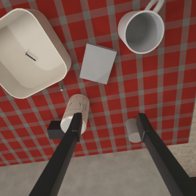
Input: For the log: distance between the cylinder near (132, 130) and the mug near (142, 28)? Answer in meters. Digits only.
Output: 0.291
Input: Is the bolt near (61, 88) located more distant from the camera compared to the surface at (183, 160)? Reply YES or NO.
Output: NO
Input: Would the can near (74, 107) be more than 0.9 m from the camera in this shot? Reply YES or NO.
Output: NO
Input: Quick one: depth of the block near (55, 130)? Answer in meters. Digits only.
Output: 0.473
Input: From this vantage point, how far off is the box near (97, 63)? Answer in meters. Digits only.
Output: 0.381
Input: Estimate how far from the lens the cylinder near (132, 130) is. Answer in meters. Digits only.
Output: 0.448
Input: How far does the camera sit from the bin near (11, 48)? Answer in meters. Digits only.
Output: 0.388
